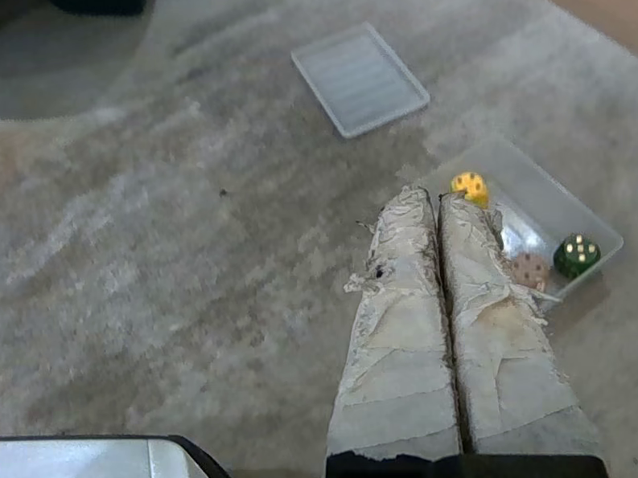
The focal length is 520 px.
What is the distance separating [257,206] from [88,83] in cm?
53.2

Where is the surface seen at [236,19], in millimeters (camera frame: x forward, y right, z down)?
(1197, -182, -495)

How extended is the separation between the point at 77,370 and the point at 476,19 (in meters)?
0.991

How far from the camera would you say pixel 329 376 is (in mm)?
730

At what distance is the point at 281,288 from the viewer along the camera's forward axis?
0.815 m

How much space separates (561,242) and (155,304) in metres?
0.637

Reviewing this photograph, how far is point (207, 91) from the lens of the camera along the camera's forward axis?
3.556 ft

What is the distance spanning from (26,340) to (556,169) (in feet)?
2.922

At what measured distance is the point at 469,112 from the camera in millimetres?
935

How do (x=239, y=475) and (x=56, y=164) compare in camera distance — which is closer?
(x=239, y=475)

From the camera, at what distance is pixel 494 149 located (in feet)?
2.797

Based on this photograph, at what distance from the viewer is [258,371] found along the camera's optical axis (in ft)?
2.470

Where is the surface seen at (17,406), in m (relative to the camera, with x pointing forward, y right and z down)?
(0.799, -0.428, 0.241)

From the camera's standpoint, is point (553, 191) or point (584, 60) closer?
point (553, 191)

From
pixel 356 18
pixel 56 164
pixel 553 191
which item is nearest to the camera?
pixel 553 191

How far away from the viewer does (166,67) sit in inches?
45.25

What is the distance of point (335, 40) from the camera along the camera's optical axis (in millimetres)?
1102
